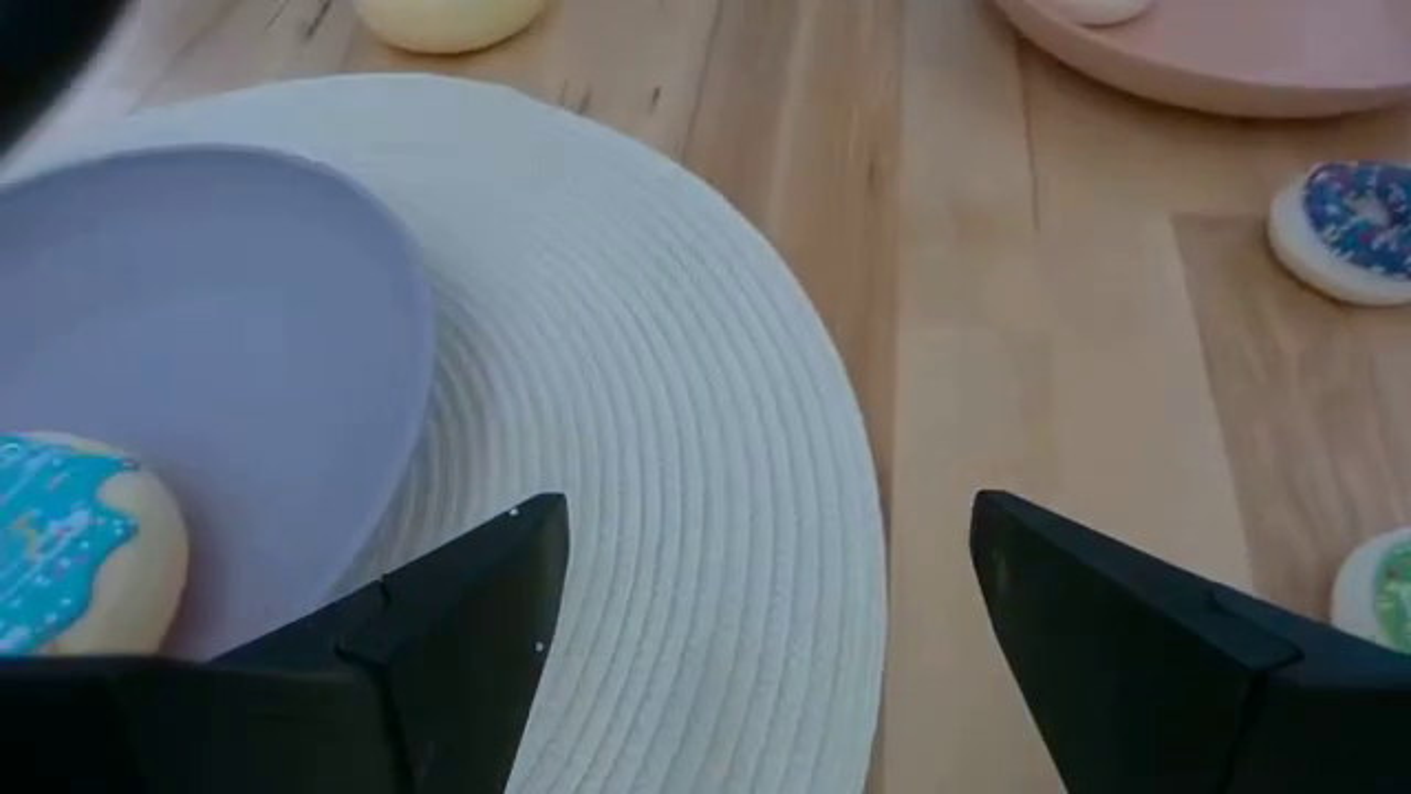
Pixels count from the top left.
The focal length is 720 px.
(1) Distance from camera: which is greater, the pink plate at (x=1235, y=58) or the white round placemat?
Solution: pink plate
